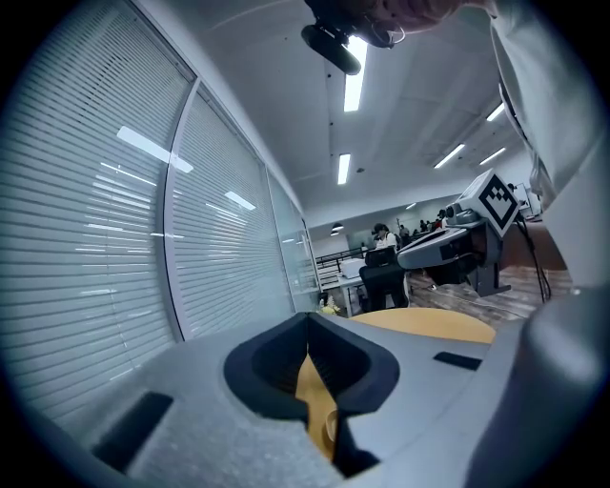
Of the spot at pixel x=365, y=279 and the spot at pixel x=310, y=372, the more remote from the camera is the spot at pixel x=365, y=279.
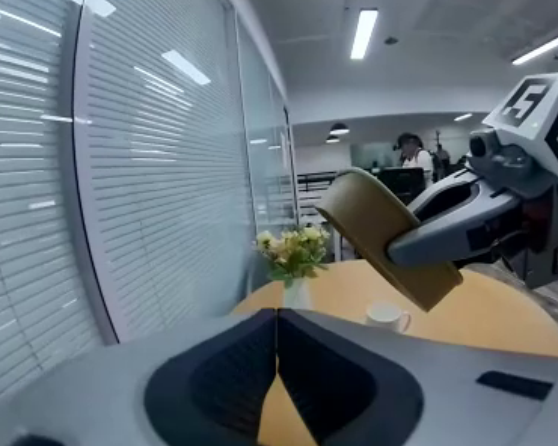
Of the spot at pixel x=305, y=54 and the spot at pixel x=71, y=115, the more remote from the camera is the spot at pixel x=305, y=54.
